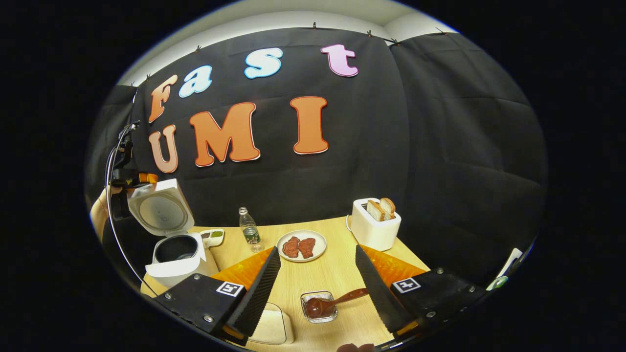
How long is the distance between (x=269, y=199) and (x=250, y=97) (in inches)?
22.74

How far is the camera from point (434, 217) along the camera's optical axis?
620 mm

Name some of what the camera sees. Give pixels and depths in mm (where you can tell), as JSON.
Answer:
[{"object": "small clear square holder", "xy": [321, 320]}, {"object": "light wooden table", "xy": [337, 274], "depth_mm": 404}, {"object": "white rice cooker", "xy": [173, 244]}]

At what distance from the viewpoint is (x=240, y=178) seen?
703 millimetres

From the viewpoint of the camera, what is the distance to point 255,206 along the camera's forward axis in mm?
760

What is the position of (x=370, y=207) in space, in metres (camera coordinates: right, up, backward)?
(0.197, -0.110, -0.517)

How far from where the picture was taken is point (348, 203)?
2.707 ft

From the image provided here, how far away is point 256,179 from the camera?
71.9 cm

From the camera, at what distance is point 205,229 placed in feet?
2.286

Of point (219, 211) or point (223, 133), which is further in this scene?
point (219, 211)

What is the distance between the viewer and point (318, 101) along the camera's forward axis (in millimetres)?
642

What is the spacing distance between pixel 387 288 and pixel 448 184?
0.767 metres

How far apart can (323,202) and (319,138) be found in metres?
0.365

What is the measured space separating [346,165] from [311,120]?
0.300 metres

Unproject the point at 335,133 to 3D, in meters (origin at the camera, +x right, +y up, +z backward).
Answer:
(0.101, 0.246, -0.700)

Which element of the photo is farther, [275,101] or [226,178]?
[226,178]

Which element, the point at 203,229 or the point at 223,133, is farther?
the point at 203,229

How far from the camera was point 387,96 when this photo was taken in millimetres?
661
